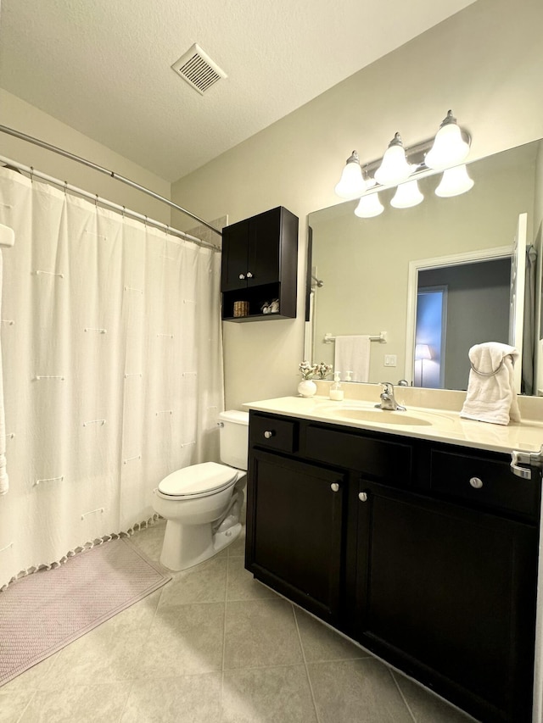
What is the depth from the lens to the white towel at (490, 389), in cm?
111.2
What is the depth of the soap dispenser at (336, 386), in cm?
158.5
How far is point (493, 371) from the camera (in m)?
1.12
